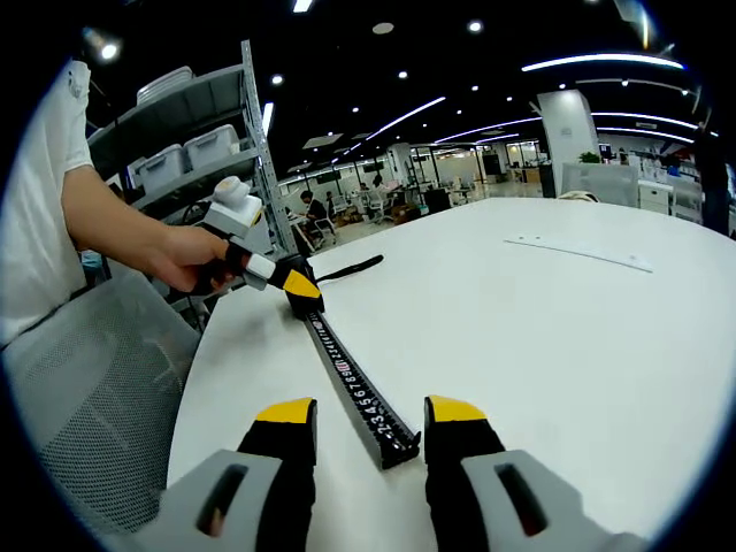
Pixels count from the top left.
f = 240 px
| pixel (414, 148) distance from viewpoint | 5.37 m. |
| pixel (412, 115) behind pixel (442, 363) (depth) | 4.46 m. |
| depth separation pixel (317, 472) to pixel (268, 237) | 1.12 m. |
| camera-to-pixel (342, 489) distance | 0.10 m. |
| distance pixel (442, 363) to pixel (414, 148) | 6.31 m. |
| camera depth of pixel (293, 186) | 5.42 m. |
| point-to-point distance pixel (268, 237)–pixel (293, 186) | 4.88 m. |
